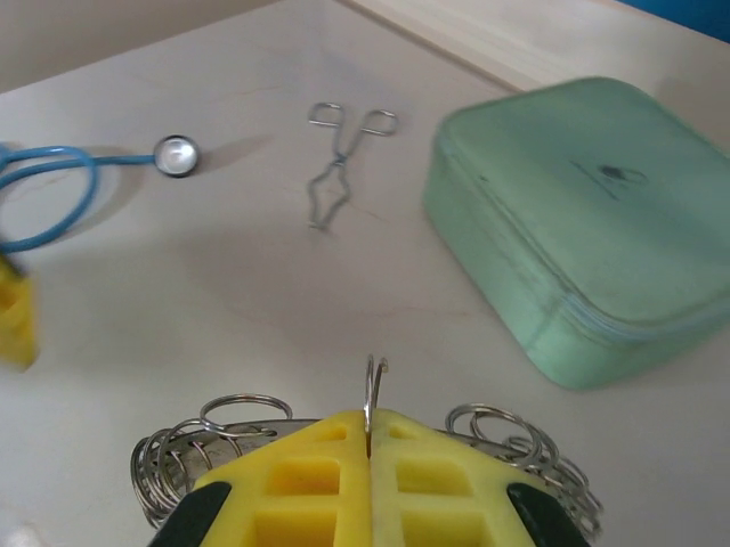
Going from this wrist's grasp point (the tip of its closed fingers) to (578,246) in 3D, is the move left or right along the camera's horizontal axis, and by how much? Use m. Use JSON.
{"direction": "right", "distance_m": 0.152}

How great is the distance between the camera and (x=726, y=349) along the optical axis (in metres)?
0.37

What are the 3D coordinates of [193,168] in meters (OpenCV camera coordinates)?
(-0.179, -0.111, 0.472)

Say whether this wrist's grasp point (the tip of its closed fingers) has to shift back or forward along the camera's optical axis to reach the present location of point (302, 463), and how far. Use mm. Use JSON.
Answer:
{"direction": "back", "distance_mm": 23}

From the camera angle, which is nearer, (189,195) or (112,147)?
(189,195)

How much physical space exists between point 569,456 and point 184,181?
0.43 meters

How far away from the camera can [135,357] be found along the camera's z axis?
350 mm

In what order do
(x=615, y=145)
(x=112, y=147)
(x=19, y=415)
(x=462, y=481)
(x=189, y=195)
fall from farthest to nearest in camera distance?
(x=112, y=147)
(x=189, y=195)
(x=615, y=145)
(x=19, y=415)
(x=462, y=481)

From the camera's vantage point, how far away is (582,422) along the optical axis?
33.2cm

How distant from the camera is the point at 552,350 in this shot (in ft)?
1.07

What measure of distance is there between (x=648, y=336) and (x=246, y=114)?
0.47 meters

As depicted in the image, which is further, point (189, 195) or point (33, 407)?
point (189, 195)

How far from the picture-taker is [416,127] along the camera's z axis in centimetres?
53.8

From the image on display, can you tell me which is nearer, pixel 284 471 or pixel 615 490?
pixel 284 471

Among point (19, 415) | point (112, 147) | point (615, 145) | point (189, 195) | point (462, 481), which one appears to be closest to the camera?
point (462, 481)

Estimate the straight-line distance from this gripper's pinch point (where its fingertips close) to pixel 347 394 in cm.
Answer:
25.2

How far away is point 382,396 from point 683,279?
0.736 ft

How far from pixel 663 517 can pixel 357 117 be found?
478mm

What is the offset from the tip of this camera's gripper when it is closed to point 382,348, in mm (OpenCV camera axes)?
(15, 27, 269)

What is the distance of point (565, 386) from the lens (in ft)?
1.13

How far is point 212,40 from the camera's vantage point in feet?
2.12

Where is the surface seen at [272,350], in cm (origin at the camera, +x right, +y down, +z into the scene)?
(-7.2, 6.1, 35.8)

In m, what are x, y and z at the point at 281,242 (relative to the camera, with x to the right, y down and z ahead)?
(-0.077, -0.030, 0.424)

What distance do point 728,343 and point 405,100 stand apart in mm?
426

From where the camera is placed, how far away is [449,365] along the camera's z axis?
0.36 m

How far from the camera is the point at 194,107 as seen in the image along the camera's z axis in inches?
21.52

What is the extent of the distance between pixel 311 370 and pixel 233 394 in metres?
0.06
